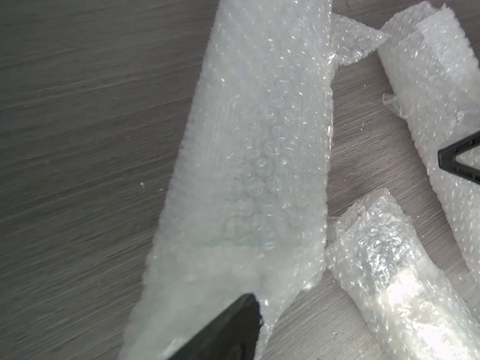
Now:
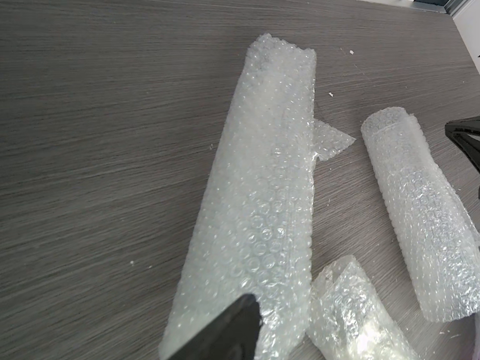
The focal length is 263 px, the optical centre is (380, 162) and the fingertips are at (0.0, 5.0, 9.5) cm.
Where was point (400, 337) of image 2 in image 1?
[447, 291]
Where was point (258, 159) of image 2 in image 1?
[256, 59]
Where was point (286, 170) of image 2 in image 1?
[296, 74]
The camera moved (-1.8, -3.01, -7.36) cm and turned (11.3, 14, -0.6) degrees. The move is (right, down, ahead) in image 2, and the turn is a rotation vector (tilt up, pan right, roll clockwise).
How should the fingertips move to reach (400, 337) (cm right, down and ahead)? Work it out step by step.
Match in image 1: (447, 291)
Lens distortion: small, but non-square pixels can throw off triangulation
Depth by eye ≈ 26.8 cm
Right of the camera ≈ 2.1 cm
Down from the camera ≈ 16.9 cm
From the fingertips = (right, down, depth) - fingertips = (2.1, 16.9, 26.8) - (0.0, 5.0, 9.5) = (2.1, 11.9, 17.3) cm
Between the fingers? no
